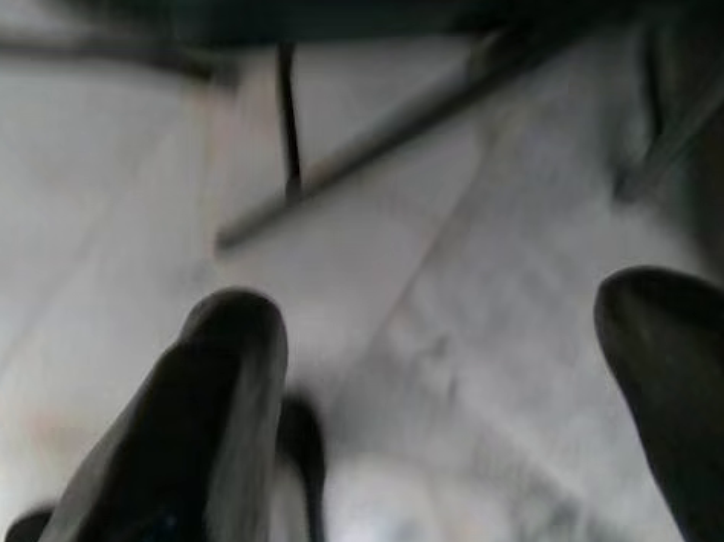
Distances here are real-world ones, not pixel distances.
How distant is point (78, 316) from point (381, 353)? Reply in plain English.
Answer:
From point (381, 353) to point (78, 316) it is 30.9 centimetres.
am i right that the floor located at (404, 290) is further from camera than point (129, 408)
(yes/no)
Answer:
Yes.
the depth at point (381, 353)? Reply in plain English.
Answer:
The depth at point (381, 353) is 62.8 centimetres.
